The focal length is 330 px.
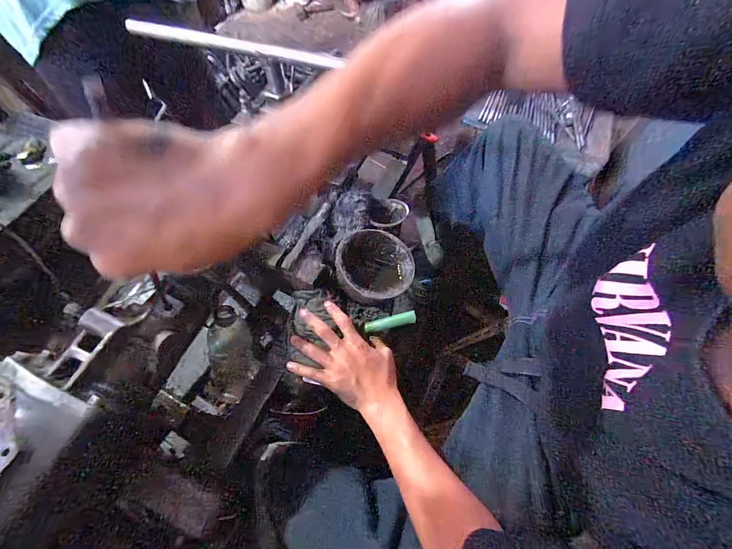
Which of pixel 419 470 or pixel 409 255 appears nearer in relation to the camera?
pixel 419 470

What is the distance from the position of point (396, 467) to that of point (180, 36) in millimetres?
646

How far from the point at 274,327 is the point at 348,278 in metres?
0.196

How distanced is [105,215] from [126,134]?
42 mm

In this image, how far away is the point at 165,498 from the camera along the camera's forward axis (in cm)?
45.7

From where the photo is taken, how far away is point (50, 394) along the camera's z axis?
13.04 inches

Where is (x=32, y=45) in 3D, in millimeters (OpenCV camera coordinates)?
(-667, -457, 663)

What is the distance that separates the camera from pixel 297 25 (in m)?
2.335

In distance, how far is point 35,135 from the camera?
4.045 ft

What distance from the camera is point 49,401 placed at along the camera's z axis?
0.327 m

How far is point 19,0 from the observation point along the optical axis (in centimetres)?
60.0

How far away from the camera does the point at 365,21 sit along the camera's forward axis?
191.7 cm

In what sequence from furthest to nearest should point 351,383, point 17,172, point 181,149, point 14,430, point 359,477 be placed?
point 17,172
point 359,477
point 351,383
point 14,430
point 181,149

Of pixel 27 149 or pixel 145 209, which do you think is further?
pixel 27 149

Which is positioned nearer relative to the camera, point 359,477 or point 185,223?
point 185,223

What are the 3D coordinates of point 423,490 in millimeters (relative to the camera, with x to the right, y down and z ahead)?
(64, 241, 370)

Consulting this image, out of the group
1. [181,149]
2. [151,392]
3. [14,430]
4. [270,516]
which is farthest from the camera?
[270,516]

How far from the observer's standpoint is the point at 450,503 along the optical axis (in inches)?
14.11

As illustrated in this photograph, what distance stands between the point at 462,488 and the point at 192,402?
42.2 centimetres

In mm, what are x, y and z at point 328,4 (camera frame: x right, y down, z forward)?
(-254, -1828, 2244)

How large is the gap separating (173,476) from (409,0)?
9.276 ft

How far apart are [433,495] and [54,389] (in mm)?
410

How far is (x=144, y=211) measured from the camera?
0.562 feet
